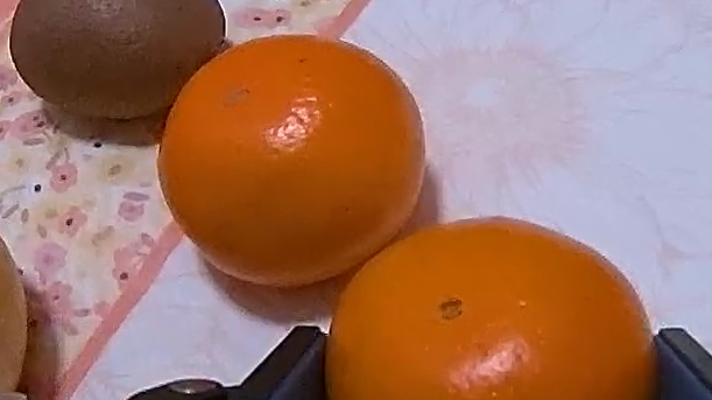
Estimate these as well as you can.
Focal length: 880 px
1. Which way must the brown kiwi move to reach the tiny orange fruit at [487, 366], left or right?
right
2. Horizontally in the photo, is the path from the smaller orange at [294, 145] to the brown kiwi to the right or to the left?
left
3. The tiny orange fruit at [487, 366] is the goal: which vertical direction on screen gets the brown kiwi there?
down
